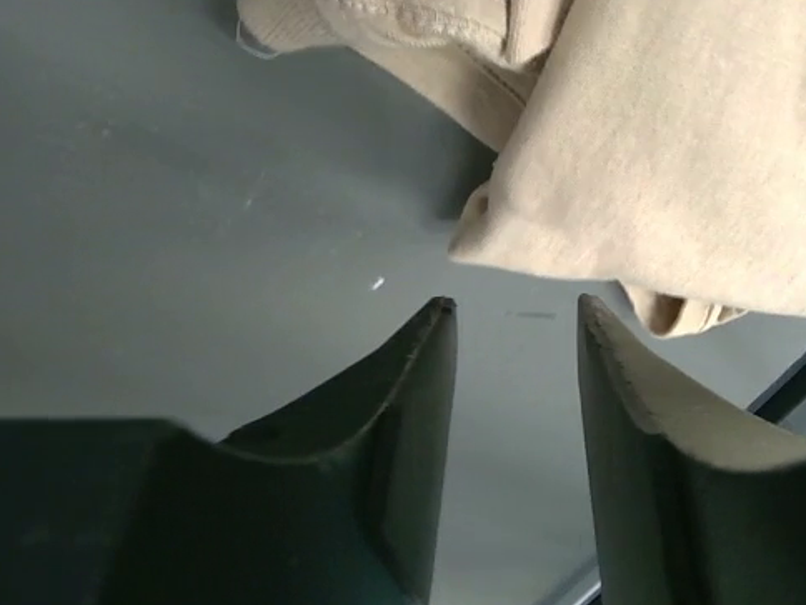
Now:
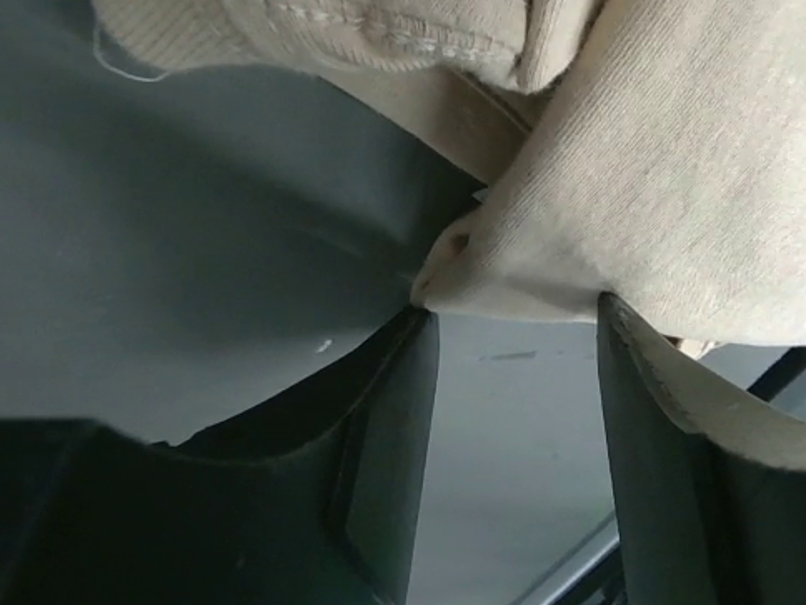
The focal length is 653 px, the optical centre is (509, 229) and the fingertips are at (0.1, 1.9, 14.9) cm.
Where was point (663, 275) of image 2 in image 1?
[648, 234]
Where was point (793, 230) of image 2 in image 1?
[750, 192]
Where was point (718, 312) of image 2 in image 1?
[701, 270]
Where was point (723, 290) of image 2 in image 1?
[701, 248]
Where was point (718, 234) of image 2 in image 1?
[686, 193]
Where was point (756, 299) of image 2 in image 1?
[732, 258]
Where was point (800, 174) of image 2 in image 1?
[746, 142]
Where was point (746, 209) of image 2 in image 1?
[704, 170]
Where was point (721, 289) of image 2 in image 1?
[699, 247]
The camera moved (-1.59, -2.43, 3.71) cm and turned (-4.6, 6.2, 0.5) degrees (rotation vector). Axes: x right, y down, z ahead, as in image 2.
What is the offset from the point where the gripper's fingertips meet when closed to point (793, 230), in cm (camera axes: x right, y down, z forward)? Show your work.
In image 1: (750, 192)
Lens distortion: small
Without the rotation = (750, 192) rotated by (4.6, -6.2, -0.5) degrees = (673, 139)
Shift in x = 673 - 793 = -120 px
Pixels from centre = 673 - 509 = 164 px
Depth = (focal length * move right - pixels from centre * move ahead) / shift = (653 * (-1.59) - 164 * 3.71) / (-120) = (-1038.27 - 608.44) / (-120) = -1646.71 / (-120) = 13.7 cm
Right of the camera = (x - centre x) * depth / focal length = (793 - 509) * 13.7 / 653 = 6.0 cm
Down from the camera = (y - centre y) * depth / focal length = (230 - 229) * 13.7 / 653 = 0.0 cm
Offset = (right, down, depth) - fingertips = (6.0, 0.0, 13.7) - (0.1, 1.9, 14.9) = (5.9, -1.9, -1.2) cm
Between the fingers? no
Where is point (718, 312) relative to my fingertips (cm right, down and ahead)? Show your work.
In image 1: (701, 270)
Lens distortion: small
Without the rotation = (701, 270) rotated by (4.6, -6.2, -0.5) degrees = (626, 216)
Shift in y = 216 - 312 = -96 px
Pixels from centre = 216 - 229 = -13 px
Depth = (focal length * move down - pixels from centre * move ahead) / shift = (653 * (-2.43) - (-13) * 3.71) / (-96) = (-1586.79 - (-48.23)) / (-96) = -1538.56 / (-96) = 16.0 cm
Right of the camera = (x - centre x) * depth / focal length = (718 - 509) * 16.0 / 653 = 5.1 cm
Down from the camera = (y - centre y) * depth / focal length = (312 - 229) * 16.0 / 653 = 2.0 cm
Offset = (right, down, depth) - fingertips = (5.1, 2.0, 16.0) - (0.1, 1.9, 14.9) = (5.0, 0.1, 1.1) cm
Between the fingers? no
